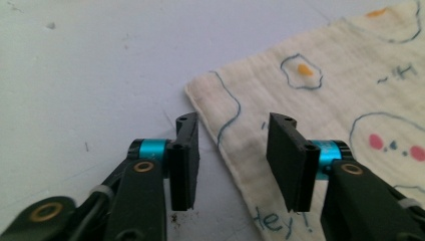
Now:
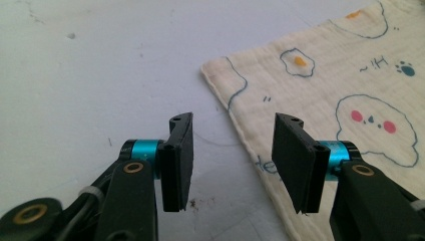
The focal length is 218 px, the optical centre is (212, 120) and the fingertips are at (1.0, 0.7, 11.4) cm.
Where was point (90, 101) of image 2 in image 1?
[68, 101]
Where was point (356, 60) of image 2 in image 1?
[373, 69]
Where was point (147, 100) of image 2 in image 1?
[130, 99]
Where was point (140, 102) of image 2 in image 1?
[122, 102]
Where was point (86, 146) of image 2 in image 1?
[61, 151]
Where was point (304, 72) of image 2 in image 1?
[310, 84]
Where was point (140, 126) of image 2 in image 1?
[122, 128]
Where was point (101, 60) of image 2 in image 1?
[82, 54]
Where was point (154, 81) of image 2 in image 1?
[139, 78]
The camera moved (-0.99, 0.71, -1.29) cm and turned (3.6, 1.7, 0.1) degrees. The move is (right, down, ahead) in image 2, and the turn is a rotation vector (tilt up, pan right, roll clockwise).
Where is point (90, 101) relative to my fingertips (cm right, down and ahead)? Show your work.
In image 1: (68, 101)
Lens distortion: small
Corrected for the turn = (68, 101) rotated by (-3.6, -1.7, -0.1) degrees = (59, 115)
Parallax in x = 59 - 90 = -31 px
Pixels from centre = 59 - 212 = -153 px
Depth = (focal length * move right - pixels from centre * move ahead) / parallax = (218 * (-0.99) - (-153) * (-1.29)) / (-31) = (-215.82 - 197.37) / (-31) = -413.19 / (-31) = 13.3 cm
Right of the camera = (x - centre x) * depth / focal length = (90 - 212) * 13.3 / 218 = -7.4 cm
Down from the camera = (y - centre y) * depth / focal length = (101 - 120) * 13.3 / 218 = -1.2 cm
Offset = (right, down, depth) - fingertips = (-7.4, -1.2, 13.3) - (1.0, 0.7, 11.4) = (-8.4, -1.9, 1.9) cm
Between the fingers? no
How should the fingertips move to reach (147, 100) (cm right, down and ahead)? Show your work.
In image 1: (130, 99)
Lens distortion: small
Corrected for the turn = (130, 99) rotated by (-3.6, -1.7, -0.1) degrees = (123, 113)
Parallax in x = 123 - 147 = -24 px
Pixels from centre = 123 - 212 = -89 px
Depth = (focal length * move right - pixels from centre * move ahead) / parallax = (218 * (-0.99) - (-89) * (-1.29)) / (-24) = (-215.82 - 114.81) / (-24) = -330.63 / (-24) = 13.8 cm
Right of the camera = (x - centre x) * depth / focal length = (147 - 212) * 13.8 / 218 = -4.1 cm
Down from the camera = (y - centre y) * depth / focal length = (100 - 120) * 13.8 / 218 = -1.3 cm
Offset = (right, down, depth) - fingertips = (-4.1, -1.3, 13.8) - (1.0, 0.7, 11.4) = (-5.1, -2.0, 2.4) cm
Between the fingers? no
